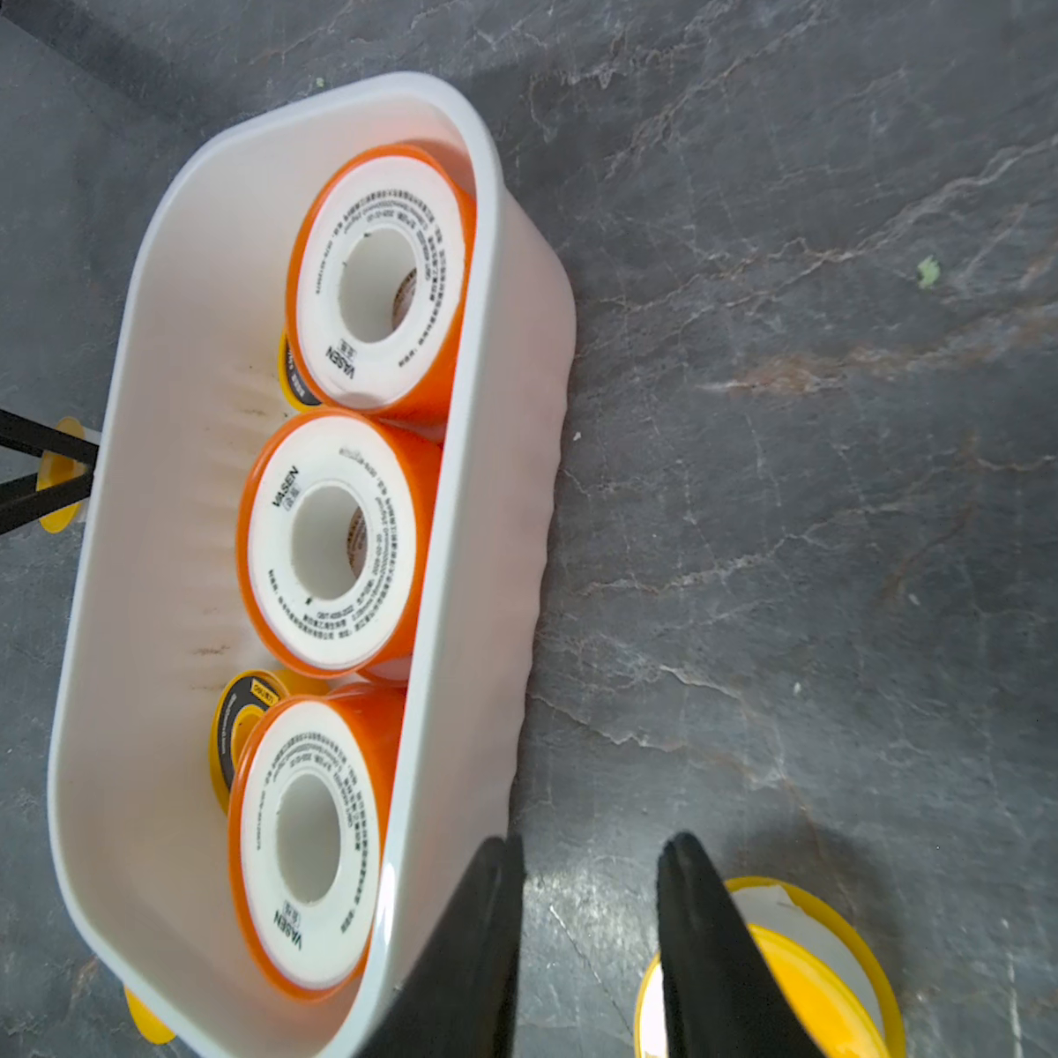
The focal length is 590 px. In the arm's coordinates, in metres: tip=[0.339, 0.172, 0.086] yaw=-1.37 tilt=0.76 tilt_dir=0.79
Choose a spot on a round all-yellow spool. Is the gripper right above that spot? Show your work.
Round all-yellow spool: pixel (825, 1004)
Where the gripper would land: (724, 764)
Offset right in the image: about 0.027 m
Offset up in the image: about -0.037 m
Image right, in the arm's axes = (cos(yaw), sin(yaw)) = (cos(-1.37), sin(-1.37)) = (0.199, -0.980)
Image up, in the arm's axes = (-sin(yaw), cos(yaw)) = (0.980, 0.199)
Move = offset right * image right + offset up * image up = 0.027 * (0.199, -0.980) + (-0.037) * (0.980, 0.199) = (-0.031, -0.034) m
Goal = tip + move = (0.339, 0.172) + (-0.031, -0.034) = (0.308, 0.138) m
Length of the move = sqrt((-0.031)^2 + (-0.034)^2) = 0.046 m
Lined up (within 0.02 m)? 0.046 >= 0.02, so no
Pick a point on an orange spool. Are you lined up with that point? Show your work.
Orange spool: pixel (314, 780)
Where the gripper would land: (724, 764)
Offset right in the image: about -0.104 m
Offset up in the image: about -0.005 m
Image right, in the arm's axes = (cos(yaw), sin(yaw)) = (cos(-1.37), sin(-1.37)) = (0.199, -0.980)
Image up, in the arm's axes = (-sin(yaw), cos(yaw)) = (0.980, 0.199)
Move = offset right * image right + offset up * image up = -0.104 * (0.199, -0.980) + (-0.005) * (0.980, 0.199) = (-0.026, 0.101) m
Goal = tip + move = (0.339, 0.172) + (-0.026, 0.101) = (0.313, 0.273) m
Length of the move = sqrt((-0.026)^2 + 0.101^2) = 0.104 m
Lined up (within 0.02 m)? 0.104 >= 0.02, so no
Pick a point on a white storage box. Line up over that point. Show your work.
White storage box: pixel (160, 633)
Where the gripper would land: (724, 764)
Offset right in the image: about -0.206 m
Offset up in the image: about 0.032 m
Image right, in the arm's axes = (cos(yaw), sin(yaw)) = (cos(-1.37), sin(-1.37)) = (0.199, -0.980)
Image up, in the arm's axes = (-sin(yaw), cos(yaw)) = (0.980, 0.199)
Move = offset right * image right + offset up * image up = -0.206 * (0.199, -0.980) + 0.032 * (0.980, 0.199) = (-0.010, 0.208) m
Goal = tip + move = (0.339, 0.172) + (-0.010, 0.208) = (0.329, 0.380) m
Length of the move = sqrt((-0.010)^2 + 0.208^2) = 0.208 m
Lined up before moving (within 0.02 m)? 0.208 >= 0.02, so no
